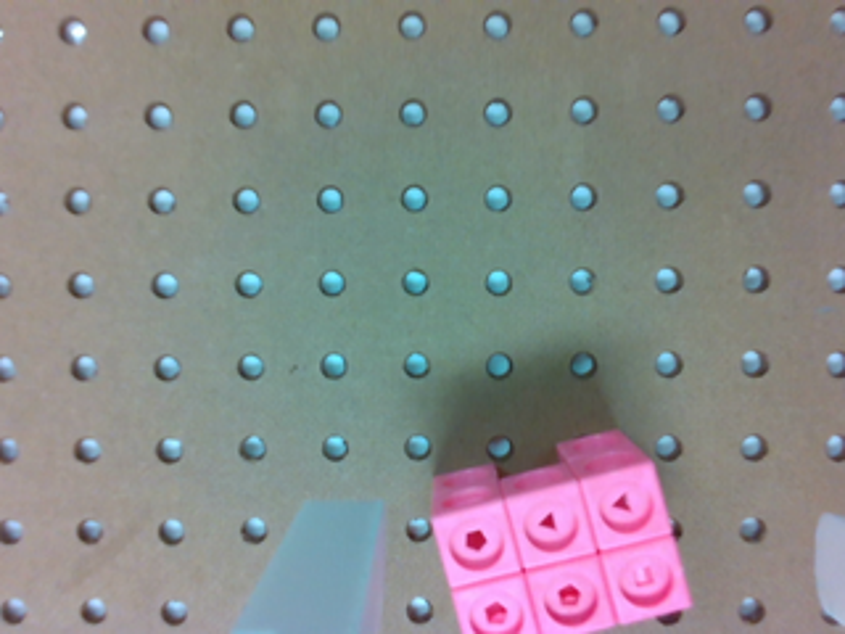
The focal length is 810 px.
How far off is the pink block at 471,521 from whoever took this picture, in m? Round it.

roughly 0.21 m

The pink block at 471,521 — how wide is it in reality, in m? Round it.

roughly 0.02 m

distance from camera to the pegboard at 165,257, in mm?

roughly 245 mm

